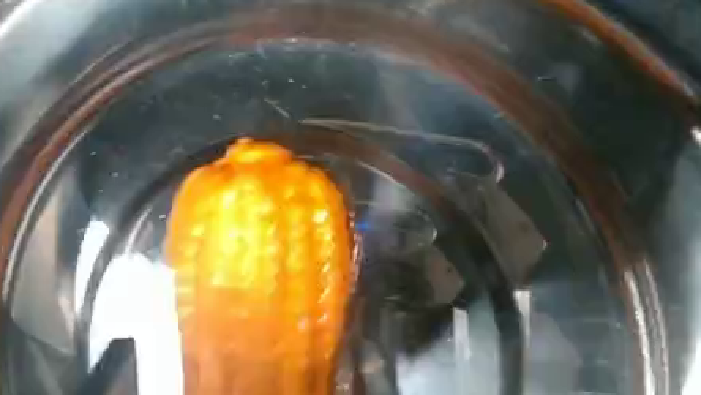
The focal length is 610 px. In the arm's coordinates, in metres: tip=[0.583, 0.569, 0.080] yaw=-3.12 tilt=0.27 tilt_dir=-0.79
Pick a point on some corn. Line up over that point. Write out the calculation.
Corn: pixel (256, 305)
Spot straight below the gripper: (280, 328)
Gap right in the picture ≈ -0.007 m
Gap up in the picture ≈ 0.008 m
Picture right, in the arm's axes = (cos(yaw), sin(yaw)) = (cos(-3.12), sin(-3.12)) = (-1.000, -0.022)
Picture up, in the arm's axes = (-sin(yaw), cos(yaw)) = (0.022, -1.000)
Move = gap right * picture right + gap up * picture up = -0.007 * (-1.000, -0.022) + 0.008 * (0.022, -1.000) = (0.007, -0.008) m
Goal = tip + move = (0.583, 0.569) + (0.007, -0.008) = (0.590, 0.561) m
Distance to move = sqrt(0.007^2 + (-0.008)^2) = 0.011 m
Lined up before the move (within 0.02 m)? 0.011 < 0.02, so yes
